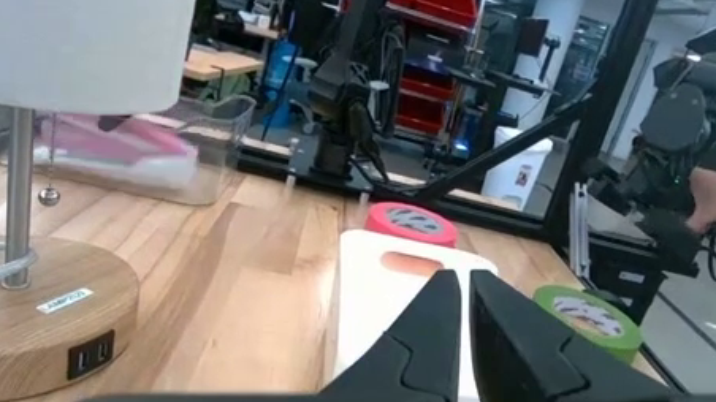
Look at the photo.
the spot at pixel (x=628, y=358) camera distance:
48.6 centimetres
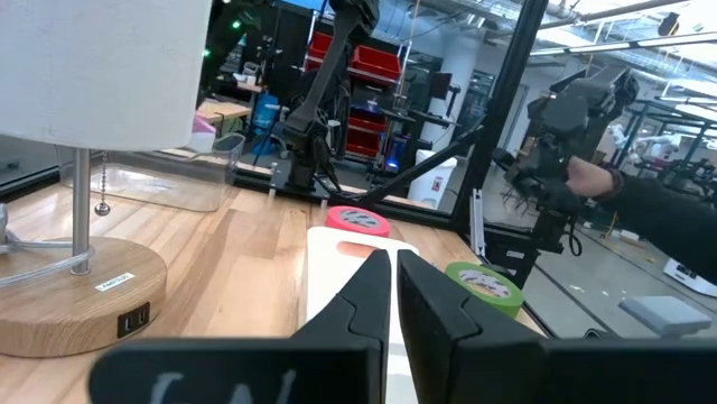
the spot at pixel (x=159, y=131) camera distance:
26.6 centimetres
